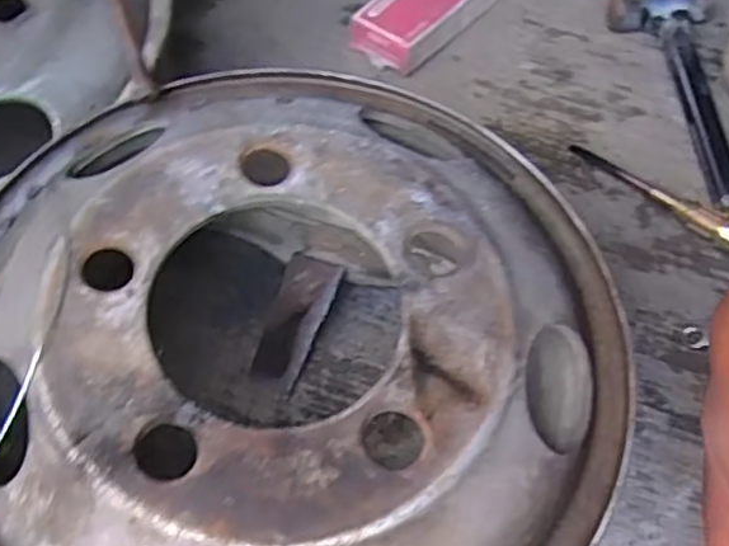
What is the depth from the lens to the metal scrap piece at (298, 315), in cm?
62.7
